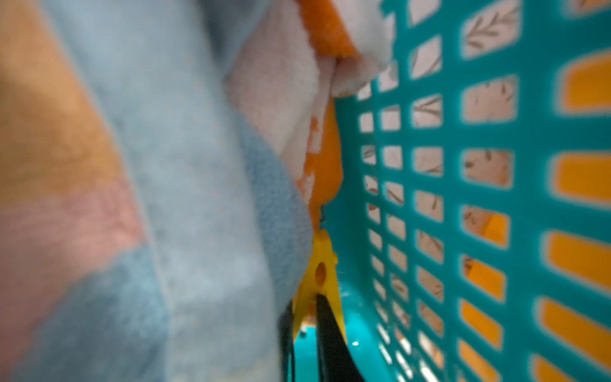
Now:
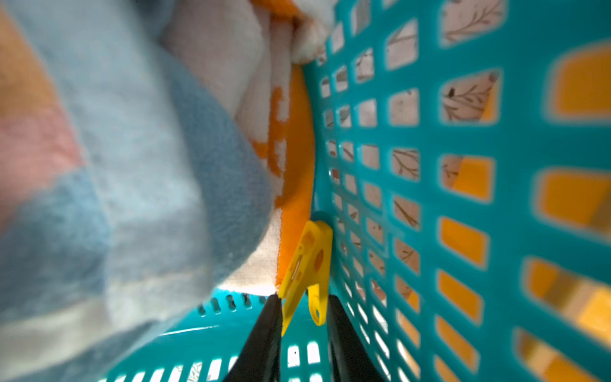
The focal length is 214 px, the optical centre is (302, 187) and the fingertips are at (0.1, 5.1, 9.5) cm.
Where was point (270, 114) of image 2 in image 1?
[307, 148]
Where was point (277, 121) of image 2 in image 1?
[309, 153]
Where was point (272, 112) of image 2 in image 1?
[308, 146]
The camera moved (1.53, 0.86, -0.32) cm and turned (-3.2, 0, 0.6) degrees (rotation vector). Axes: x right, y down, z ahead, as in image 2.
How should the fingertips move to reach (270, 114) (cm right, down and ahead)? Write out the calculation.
Match in image 1: (307, 148)
Lens distortion: small
Without the rotation = (307, 148) rotated by (3.2, 0, -0.6) degrees = (307, 135)
Parallax in x = 307 - 270 = 37 px
Pixels from centre = 307 - 302 = 5 px
Depth = (focal length · move right - pixels from centre · move ahead) / parallax = (214 · 1.53 - 5 · (-0.32)) / 37 = (327.42 - (-1.6)) / 37 = 329.02 / 37 = 8.9 cm
Right of the camera ≈ -1.3 cm
Down from the camera ≈ -2.8 cm
Offset = (right, down, depth) - fingertips = (-1.3, -2.8, 8.9) - (0.1, 5.1, 9.5) = (-1.4, -7.9, -0.6) cm
Between the fingers? no
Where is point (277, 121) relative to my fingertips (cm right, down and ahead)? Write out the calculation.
Match in image 1: (309, 153)
Lens distortion: small
Without the rotation = (309, 153) rotated by (3.2, 0, -0.6) degrees = (309, 141)
Parallax in x = 309 - 277 = 32 px
Pixels from centre = 309 - 302 = 7 px
Depth = (focal length · move right - pixels from centre · move ahead) / parallax = (214 · 1.53 - 7 · (-0.32)) / 32 = (327.42 - (-2.24)) / 32 = 329.66 / 32 = 10.3 cm
Right of the camera ≈ -1.2 cm
Down from the camera ≈ -2.9 cm
Offset = (right, down, depth) - fingertips = (-1.2, -2.9, 10.3) - (0.1, 5.1, 9.5) = (-1.3, -8.0, 0.8) cm
Between the fingers? no
